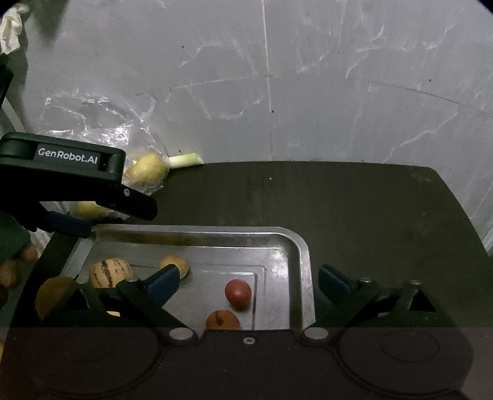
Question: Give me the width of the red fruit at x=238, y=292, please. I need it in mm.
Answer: Roughly 23 mm.

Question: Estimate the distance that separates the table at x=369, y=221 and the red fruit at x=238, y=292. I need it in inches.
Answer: roughly 7.3 in

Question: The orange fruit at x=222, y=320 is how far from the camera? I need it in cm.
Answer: The camera is 17.1 cm from the orange fruit at x=222, y=320.

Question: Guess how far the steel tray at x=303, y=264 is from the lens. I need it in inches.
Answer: It's about 8.4 in away.

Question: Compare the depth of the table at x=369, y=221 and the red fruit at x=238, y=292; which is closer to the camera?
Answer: It looks like the red fruit is nearer.

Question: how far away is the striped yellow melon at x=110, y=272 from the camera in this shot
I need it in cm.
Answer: About 18.9 cm.

